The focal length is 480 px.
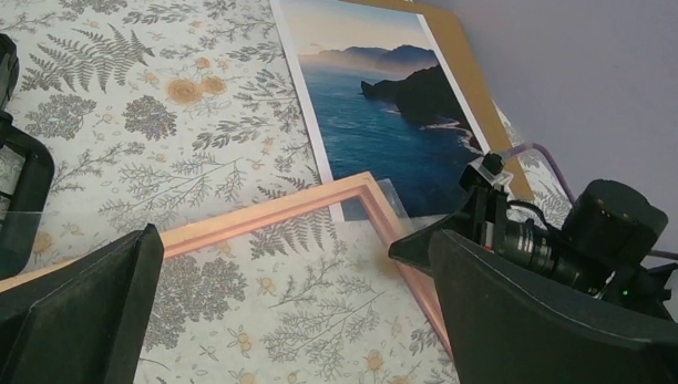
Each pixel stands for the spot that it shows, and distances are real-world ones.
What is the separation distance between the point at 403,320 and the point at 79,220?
1.134ft

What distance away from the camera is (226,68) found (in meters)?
0.603

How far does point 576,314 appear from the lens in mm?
83

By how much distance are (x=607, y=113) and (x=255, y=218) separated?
588mm

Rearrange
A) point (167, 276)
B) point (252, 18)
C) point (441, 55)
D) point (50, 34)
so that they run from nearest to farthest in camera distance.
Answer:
point (167, 276)
point (50, 34)
point (252, 18)
point (441, 55)

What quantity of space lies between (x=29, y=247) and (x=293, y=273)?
24.6 centimetres

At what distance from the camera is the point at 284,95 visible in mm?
619

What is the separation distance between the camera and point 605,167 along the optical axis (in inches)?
31.03

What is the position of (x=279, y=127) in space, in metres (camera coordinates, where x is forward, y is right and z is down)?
(0.590, -0.075, -0.080)

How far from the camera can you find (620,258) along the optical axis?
44.0cm

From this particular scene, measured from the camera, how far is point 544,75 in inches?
31.98

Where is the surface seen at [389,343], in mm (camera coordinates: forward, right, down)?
(504, 51, 157)

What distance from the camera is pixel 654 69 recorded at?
2.289 ft

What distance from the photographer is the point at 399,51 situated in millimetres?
774

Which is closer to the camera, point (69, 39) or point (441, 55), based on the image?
point (69, 39)

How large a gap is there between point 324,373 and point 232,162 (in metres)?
0.244

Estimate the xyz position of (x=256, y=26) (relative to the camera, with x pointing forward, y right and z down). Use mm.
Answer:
(668, -119, -238)

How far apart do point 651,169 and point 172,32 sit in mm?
716

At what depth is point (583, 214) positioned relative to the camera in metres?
0.445

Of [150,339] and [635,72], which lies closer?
[150,339]

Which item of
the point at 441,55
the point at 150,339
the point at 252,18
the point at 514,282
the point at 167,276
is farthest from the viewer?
the point at 441,55

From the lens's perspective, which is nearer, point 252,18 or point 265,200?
point 265,200

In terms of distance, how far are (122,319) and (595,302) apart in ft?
0.343
